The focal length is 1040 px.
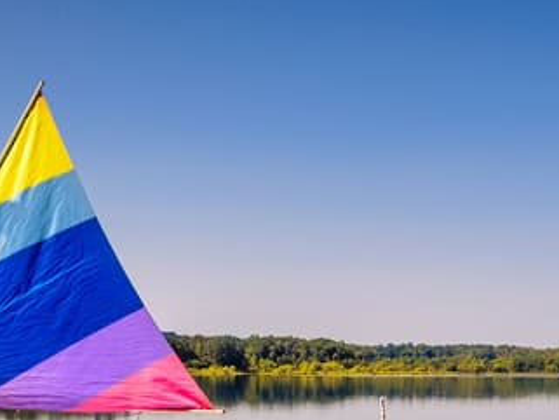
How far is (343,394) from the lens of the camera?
254 feet

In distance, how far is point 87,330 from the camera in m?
18.0

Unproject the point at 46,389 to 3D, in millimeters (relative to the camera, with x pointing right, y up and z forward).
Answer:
(-3736, -2971, 17715)

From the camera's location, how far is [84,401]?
17.9m

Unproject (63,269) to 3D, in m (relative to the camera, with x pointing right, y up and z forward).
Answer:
(-3.50, -1.03, 18.15)

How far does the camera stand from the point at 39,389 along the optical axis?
58.1ft

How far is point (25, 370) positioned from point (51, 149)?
3.86m

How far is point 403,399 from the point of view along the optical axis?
67494 mm

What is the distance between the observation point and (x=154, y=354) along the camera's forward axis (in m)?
18.2

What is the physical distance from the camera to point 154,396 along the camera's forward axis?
18.0 metres

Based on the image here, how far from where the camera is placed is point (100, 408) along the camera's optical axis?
1785 cm

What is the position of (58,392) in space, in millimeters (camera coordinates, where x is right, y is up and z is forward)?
(-3563, -3045, 17788)

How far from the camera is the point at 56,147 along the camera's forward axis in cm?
1900
